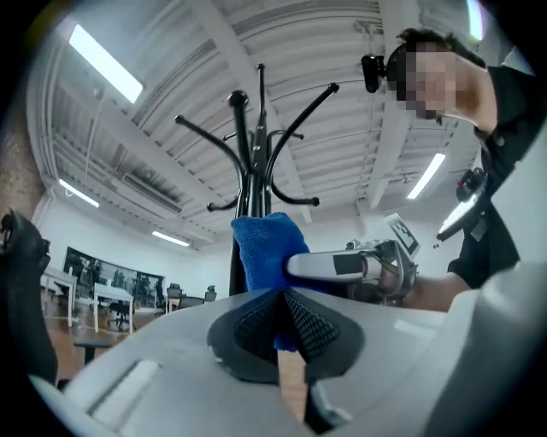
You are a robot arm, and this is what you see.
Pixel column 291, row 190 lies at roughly 2.7 m from the camera.
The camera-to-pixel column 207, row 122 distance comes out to 1.3 m.
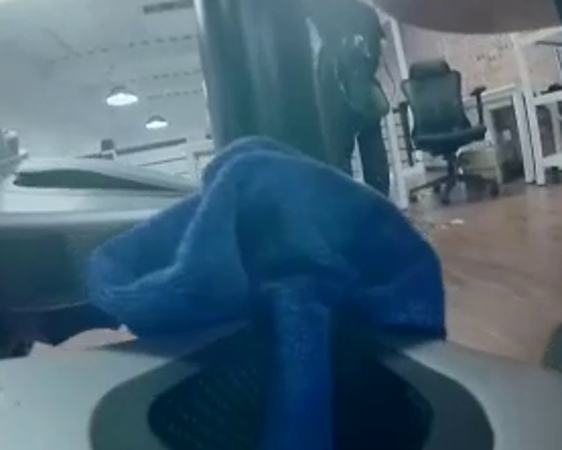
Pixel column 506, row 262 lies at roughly 0.9 m from the camera.
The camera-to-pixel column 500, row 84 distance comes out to 2.4 m.
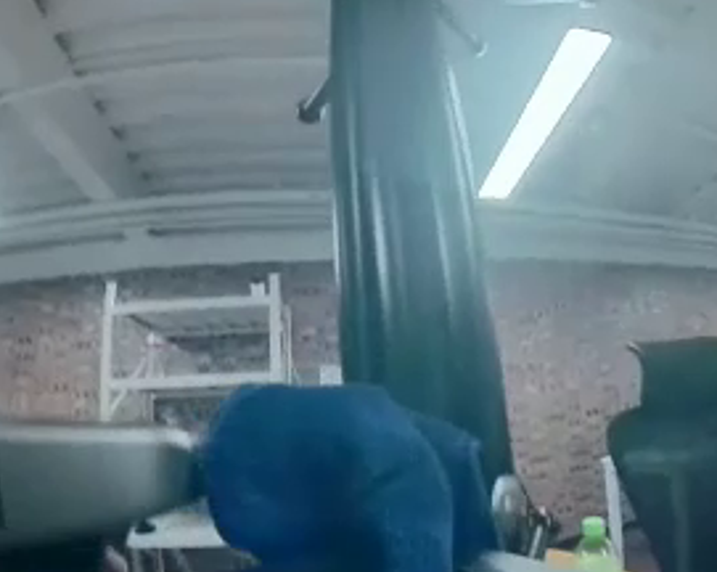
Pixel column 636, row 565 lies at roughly 1.8 m from the camera.
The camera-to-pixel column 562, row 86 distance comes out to 1.5 m.
